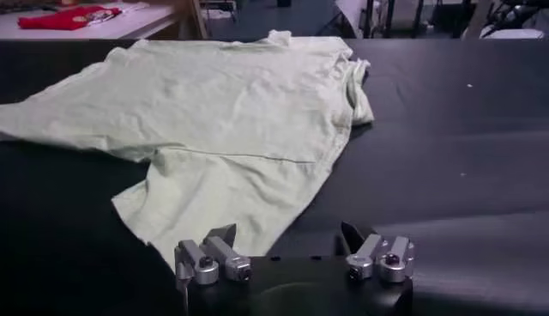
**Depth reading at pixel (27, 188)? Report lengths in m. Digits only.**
0.322

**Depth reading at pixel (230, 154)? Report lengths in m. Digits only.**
0.320

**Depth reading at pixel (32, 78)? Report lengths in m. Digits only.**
0.582

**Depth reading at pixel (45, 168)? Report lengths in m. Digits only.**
0.347

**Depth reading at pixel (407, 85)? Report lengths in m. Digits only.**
0.446

